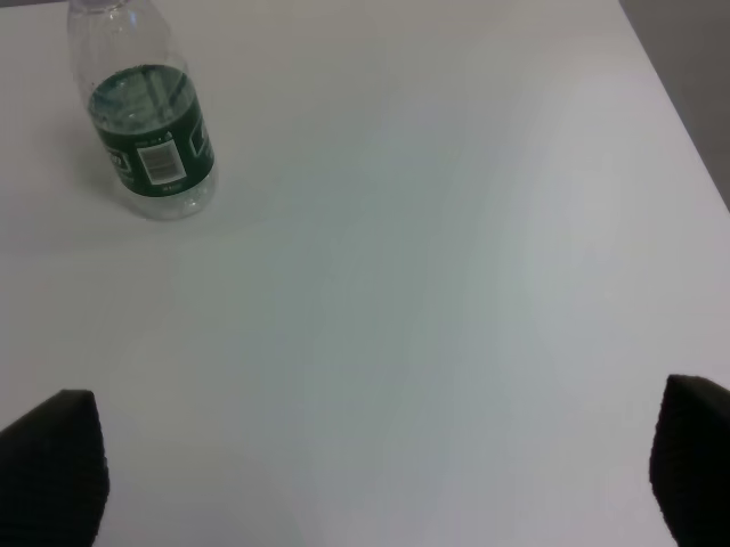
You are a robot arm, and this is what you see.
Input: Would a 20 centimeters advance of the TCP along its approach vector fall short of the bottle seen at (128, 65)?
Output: yes
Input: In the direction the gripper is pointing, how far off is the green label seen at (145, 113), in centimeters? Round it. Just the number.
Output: 28
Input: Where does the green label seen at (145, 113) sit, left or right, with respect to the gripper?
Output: left
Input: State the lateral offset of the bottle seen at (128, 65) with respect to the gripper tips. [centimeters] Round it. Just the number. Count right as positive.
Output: -12
